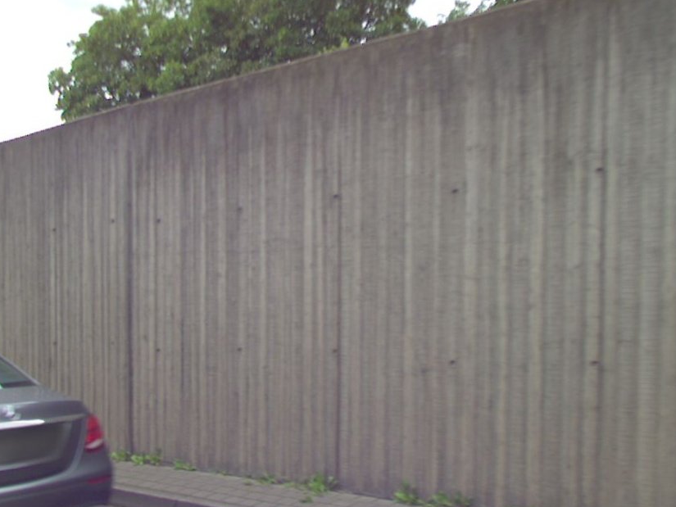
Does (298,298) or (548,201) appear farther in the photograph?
(298,298)

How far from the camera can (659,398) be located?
500 centimetres

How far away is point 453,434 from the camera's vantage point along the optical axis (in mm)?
5669

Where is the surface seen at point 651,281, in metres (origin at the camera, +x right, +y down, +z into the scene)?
(1.80, 0.17, 5.06)

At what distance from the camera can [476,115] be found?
5.76m

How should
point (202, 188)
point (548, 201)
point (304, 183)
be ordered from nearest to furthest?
point (548, 201)
point (304, 183)
point (202, 188)

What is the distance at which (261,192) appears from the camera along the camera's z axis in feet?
21.7

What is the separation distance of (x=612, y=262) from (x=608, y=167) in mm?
561

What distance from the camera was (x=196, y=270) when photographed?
22.8 feet

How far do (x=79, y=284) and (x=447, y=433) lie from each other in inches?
161

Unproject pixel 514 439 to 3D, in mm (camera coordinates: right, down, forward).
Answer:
(1131, 1181, 5448)

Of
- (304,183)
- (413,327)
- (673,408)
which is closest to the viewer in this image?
(673,408)

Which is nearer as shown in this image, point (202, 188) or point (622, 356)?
point (622, 356)

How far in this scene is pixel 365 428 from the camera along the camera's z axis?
601 centimetres

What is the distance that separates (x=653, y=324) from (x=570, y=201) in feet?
2.84

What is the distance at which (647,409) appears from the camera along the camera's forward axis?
5.06 m

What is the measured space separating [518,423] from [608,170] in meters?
1.63

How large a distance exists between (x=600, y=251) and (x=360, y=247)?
169 cm

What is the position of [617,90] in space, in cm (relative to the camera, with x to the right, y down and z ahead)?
(163, -93, 523)

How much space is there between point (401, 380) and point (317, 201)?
148 centimetres

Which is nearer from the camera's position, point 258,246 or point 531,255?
point 531,255

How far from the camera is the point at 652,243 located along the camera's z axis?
507 cm

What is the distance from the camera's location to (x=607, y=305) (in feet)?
17.0
